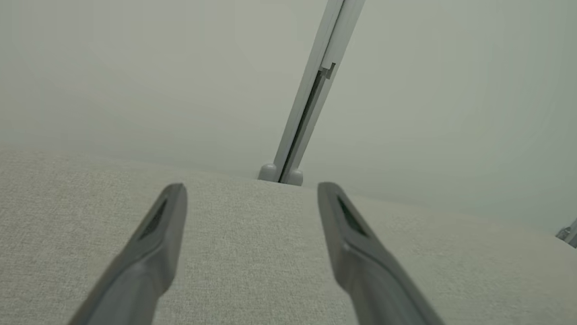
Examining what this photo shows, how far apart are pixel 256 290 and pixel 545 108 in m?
0.96

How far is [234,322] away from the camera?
0.787ft

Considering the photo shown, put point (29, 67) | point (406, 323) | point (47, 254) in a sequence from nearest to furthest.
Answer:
1. point (406, 323)
2. point (47, 254)
3. point (29, 67)

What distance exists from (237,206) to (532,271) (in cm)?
43.3

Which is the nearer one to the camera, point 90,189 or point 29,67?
point 90,189

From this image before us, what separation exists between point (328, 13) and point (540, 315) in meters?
0.60

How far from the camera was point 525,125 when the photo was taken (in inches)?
35.88

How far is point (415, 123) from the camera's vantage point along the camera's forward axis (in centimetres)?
84.1

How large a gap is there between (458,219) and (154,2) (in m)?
0.67

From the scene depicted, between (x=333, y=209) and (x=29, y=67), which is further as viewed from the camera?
(x=29, y=67)

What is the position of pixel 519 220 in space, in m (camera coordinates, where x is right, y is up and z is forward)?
(0.737, -0.187, 1.093)

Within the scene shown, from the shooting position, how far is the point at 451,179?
0.95 meters

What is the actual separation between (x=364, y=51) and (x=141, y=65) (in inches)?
18.43

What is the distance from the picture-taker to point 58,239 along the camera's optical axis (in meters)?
0.25

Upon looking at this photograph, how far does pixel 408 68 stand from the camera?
2.521 feet

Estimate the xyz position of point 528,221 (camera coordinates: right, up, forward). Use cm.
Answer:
(77.5, -19.1, 110.4)

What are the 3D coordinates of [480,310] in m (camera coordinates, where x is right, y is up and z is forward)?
(0.200, -0.155, 0.353)

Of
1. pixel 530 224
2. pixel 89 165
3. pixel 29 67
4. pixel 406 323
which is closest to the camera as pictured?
pixel 406 323

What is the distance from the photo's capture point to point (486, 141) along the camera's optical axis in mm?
913

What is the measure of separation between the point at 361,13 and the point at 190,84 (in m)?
0.38

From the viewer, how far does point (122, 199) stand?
0.33 meters

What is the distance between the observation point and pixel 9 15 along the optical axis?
1.790 feet

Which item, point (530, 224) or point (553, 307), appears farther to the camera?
point (530, 224)
